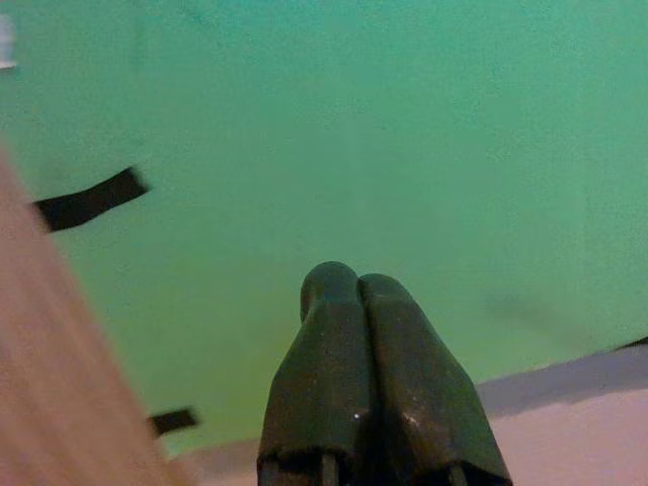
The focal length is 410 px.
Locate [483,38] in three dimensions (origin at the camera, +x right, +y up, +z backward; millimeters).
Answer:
(81, 105, -212)

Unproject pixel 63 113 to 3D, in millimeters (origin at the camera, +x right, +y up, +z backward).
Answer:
(-144, 70, -223)

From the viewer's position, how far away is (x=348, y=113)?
0.23 metres

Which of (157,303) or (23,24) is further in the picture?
(157,303)

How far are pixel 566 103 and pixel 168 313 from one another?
275 mm

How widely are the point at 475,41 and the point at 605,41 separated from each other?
0.227 ft

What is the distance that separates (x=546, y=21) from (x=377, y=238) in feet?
0.48

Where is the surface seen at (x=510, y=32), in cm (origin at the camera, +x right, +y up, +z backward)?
(9.4, 10.8, -21.1)

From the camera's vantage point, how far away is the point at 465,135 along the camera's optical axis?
0.23m

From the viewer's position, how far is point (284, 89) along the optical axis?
0.22 metres

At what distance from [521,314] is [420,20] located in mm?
200

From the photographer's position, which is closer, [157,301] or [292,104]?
[292,104]

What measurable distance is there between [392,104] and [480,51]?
0.05 metres

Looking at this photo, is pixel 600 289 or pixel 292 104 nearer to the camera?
pixel 292 104

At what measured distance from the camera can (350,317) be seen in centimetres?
7.0

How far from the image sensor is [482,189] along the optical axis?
9.72 inches

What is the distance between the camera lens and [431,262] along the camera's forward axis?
26.7 centimetres

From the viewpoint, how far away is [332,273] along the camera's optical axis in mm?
88

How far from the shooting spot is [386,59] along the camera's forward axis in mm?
215

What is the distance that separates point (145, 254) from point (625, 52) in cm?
29.6

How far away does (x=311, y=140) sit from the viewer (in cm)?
23.3
